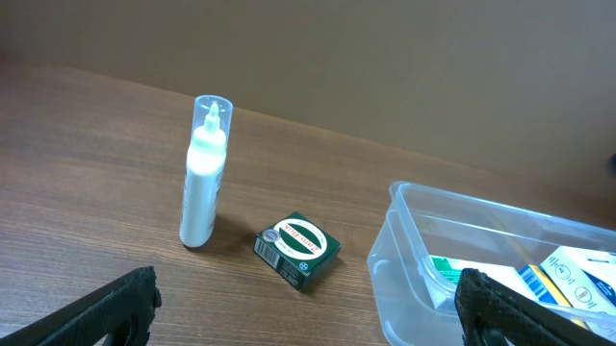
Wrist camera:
Compared with the jaws, the small green box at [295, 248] is off to the left.
Measured from the camera, the small green box is 11.7 in away.
